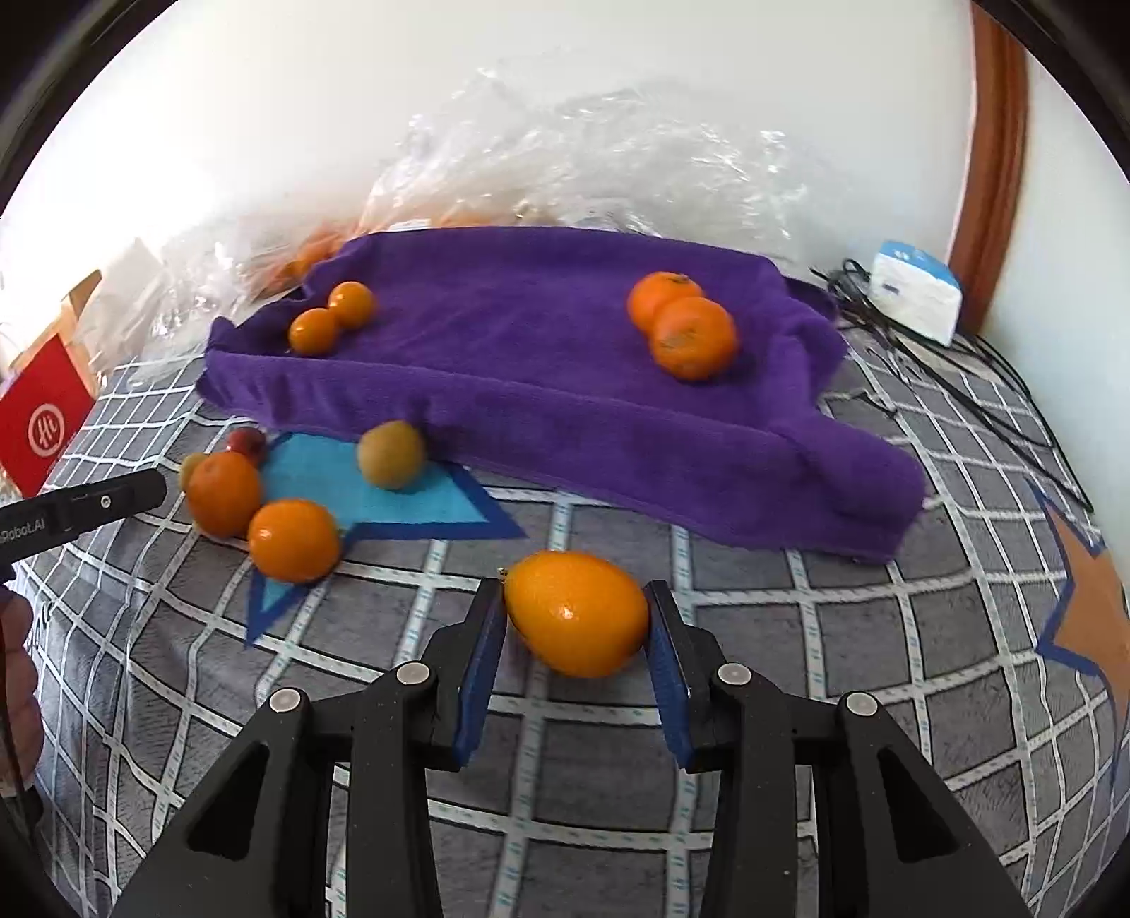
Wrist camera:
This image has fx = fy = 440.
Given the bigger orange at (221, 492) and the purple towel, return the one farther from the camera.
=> the purple towel
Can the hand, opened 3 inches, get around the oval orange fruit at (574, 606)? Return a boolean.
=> true
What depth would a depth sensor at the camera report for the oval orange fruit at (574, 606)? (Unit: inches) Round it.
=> 4 inches
